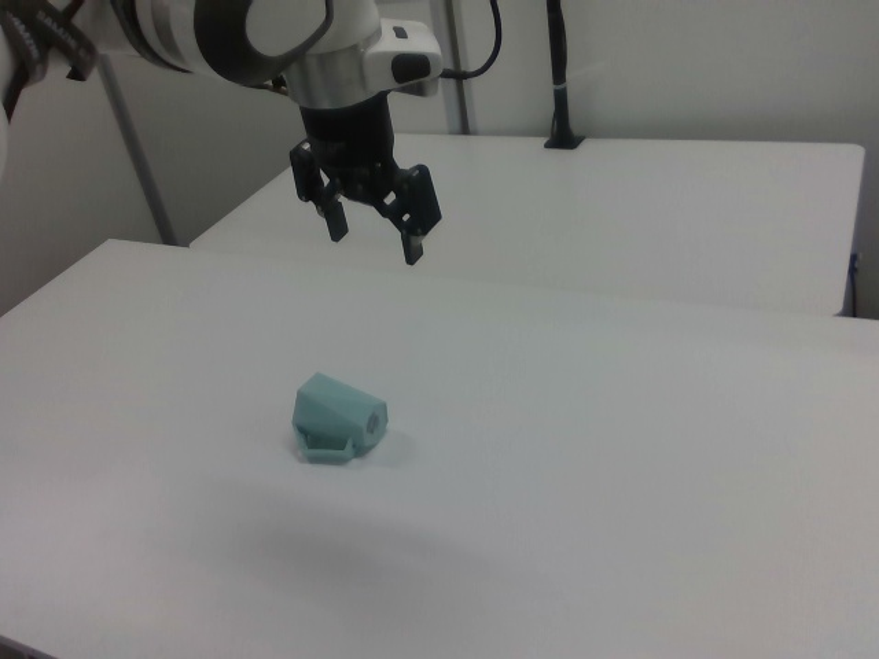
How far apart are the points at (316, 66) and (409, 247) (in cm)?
19.4
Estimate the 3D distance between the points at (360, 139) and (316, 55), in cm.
8.2
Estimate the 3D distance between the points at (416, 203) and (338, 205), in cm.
12.2
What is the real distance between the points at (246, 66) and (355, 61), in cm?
10.8
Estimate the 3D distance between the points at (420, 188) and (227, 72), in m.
0.21
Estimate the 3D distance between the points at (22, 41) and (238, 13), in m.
0.15
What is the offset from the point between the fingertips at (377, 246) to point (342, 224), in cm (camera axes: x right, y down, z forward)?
-3.5, -2.3, 1.6
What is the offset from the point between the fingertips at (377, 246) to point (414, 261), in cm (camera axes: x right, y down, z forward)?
3.7, 1.7, -2.9
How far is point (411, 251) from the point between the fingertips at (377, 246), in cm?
5.2
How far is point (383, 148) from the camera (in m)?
0.71
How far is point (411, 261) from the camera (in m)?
0.78
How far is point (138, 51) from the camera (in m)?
0.61
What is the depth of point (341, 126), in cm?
68.4
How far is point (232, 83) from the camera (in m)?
0.58
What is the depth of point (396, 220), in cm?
75.3
